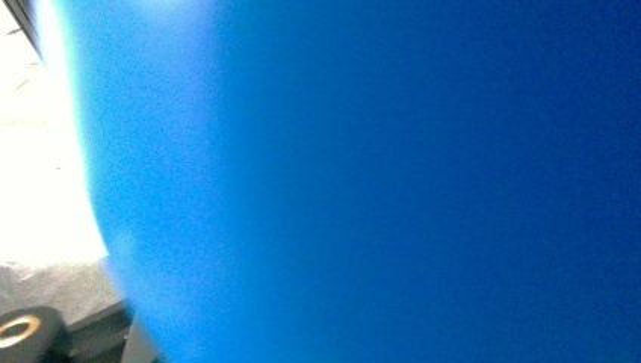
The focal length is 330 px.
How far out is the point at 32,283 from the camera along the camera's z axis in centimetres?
39.2

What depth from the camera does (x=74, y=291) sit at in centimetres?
39.5

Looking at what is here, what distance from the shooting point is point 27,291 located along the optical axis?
384 millimetres

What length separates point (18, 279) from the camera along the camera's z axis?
39.4cm

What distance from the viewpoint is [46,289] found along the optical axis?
15.52 inches

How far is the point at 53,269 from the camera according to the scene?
1.354ft

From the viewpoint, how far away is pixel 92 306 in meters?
0.388

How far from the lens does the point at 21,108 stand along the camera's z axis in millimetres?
1196

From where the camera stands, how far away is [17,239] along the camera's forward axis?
0.837m
